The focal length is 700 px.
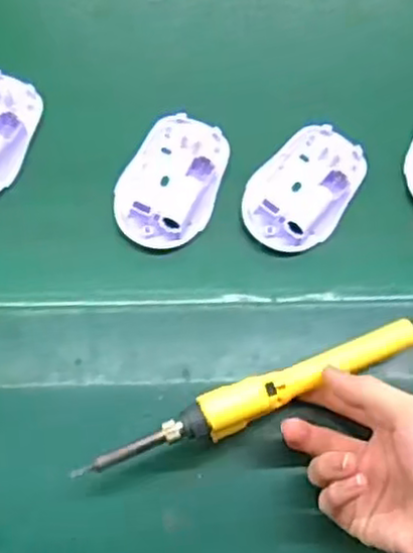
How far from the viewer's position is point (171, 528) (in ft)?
1.330

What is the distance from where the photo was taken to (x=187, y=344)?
44.2 centimetres

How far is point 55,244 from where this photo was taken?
46.6 cm

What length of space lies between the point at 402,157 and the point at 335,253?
0.083 m

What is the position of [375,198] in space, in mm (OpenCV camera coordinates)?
(113, -50, 494)

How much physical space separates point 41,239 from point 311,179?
0.183 meters

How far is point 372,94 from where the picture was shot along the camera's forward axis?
521 mm

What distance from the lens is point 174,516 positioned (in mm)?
407

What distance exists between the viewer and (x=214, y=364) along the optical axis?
43.8 centimetres

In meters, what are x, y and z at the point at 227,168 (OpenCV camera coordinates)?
(0.013, -0.069, 0.488)

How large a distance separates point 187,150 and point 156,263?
3.14 inches

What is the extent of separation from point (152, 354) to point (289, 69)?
0.226 meters

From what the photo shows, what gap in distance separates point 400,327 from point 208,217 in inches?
5.64

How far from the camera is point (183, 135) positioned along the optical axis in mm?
492

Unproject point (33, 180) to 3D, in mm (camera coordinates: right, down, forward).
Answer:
(-114, -61, 476)

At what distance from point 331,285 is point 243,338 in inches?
2.84

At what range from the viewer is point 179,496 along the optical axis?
411mm

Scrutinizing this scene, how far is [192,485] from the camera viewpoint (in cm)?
41.3
